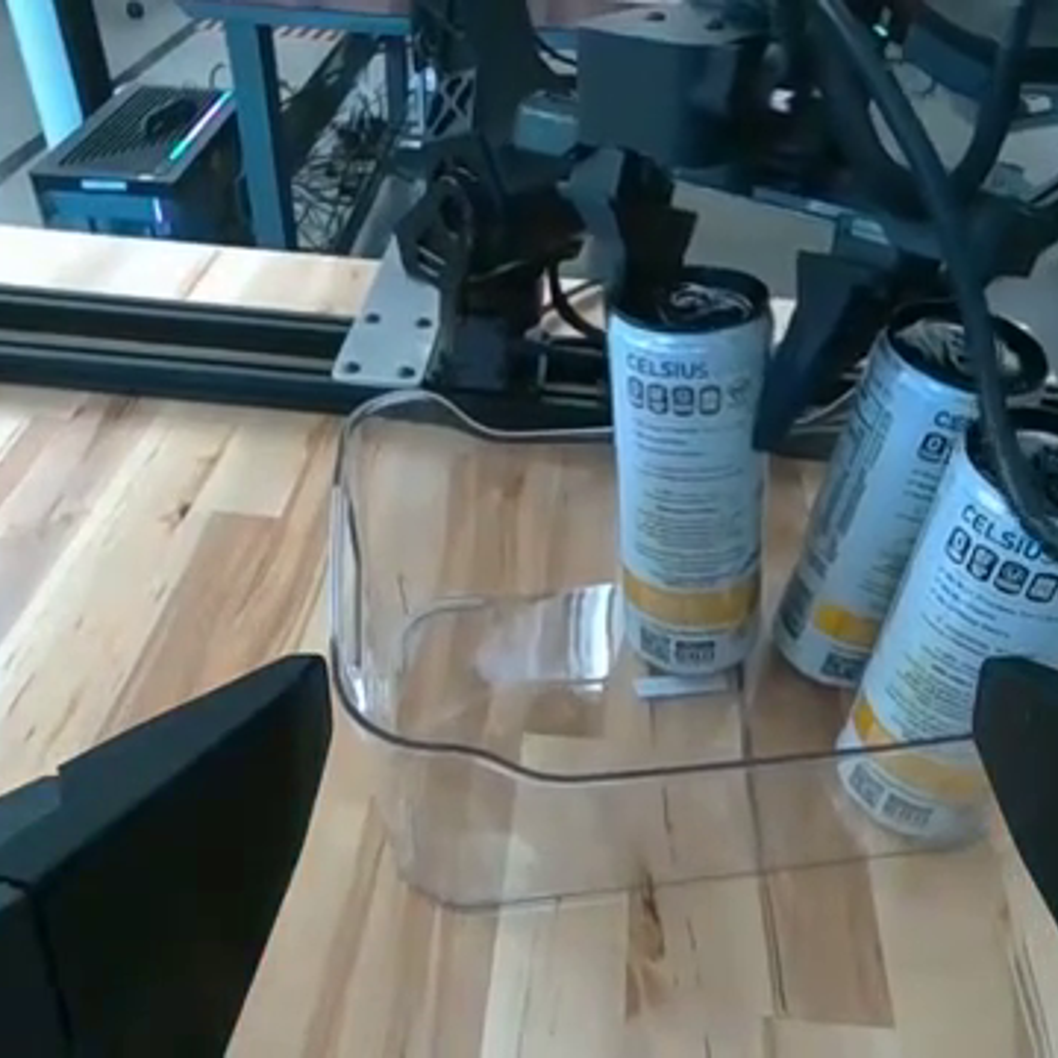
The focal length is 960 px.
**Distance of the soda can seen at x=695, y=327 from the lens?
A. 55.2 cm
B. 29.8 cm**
B.

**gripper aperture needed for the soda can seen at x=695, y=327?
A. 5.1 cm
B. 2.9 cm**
A.

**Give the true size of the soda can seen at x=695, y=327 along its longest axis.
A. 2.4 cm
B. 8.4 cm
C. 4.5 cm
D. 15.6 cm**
D.

